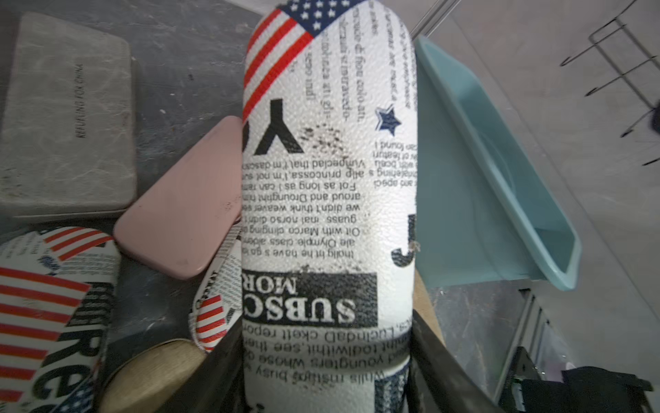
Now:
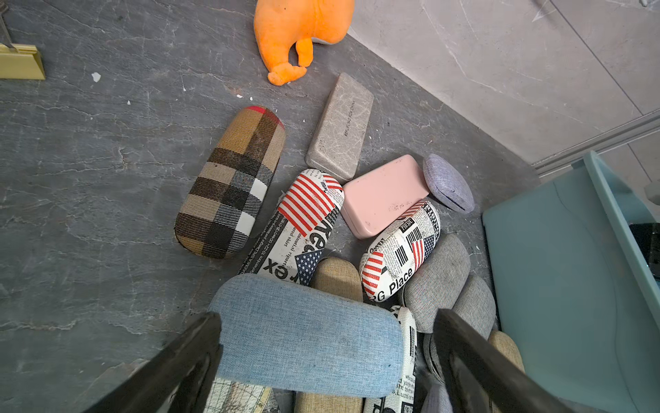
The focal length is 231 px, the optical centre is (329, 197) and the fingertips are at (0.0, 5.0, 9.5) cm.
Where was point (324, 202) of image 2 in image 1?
[57, 296]
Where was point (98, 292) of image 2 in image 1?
out of view
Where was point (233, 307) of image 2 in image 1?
out of view
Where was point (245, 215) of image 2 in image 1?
out of view
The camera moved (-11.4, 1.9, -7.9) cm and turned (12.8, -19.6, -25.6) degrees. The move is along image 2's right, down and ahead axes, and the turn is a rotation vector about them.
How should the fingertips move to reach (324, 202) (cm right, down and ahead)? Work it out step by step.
In image 1: (57, 296)
Lens distortion: small
With the camera's turn undone = (57, 296) rotated by (-12.8, 19.6, 25.6) degrees = (165, 234)
Parallax in x = 165 - 324 = -159 px
Pixels from centre = 165 - 329 = -164 px
Depth = (focal length * move right - pixels from centre * move ahead) / parallax = (231 * (-11.4) - (-164) * (-7.9)) / (-159) = (-2633.4 - 1295.6) / (-159) = -3929 / (-159) = 24.7 cm
Right of the camera = (x - centre x) * depth / focal length = (324 - 329) * 24.7 / 231 = -0.5 cm
Down from the camera = (y - centre y) * depth / focal length = (202 - 197) * 24.7 / 231 = 0.5 cm
From the fingertips = (right, down, depth) - fingertips = (-0.5, 0.5, 24.7) - (0.0, 5.0, 9.5) = (-0.5, -4.5, 15.2) cm
Would closing now pinch that exact spot? no
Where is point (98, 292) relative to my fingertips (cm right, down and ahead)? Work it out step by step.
In image 1: out of view, so can't triangulate
Estimated depth ~ 17.0 cm
Right of the camera ~ -17.0 cm
Down from the camera ~ 6.6 cm
From the fingertips = (right, down, depth) - fingertips = (-17.0, 6.6, 17.0) - (0.0, 5.0, 9.5) = (-17.0, 1.6, 7.5) cm
Would closing now pinch that exact spot? no
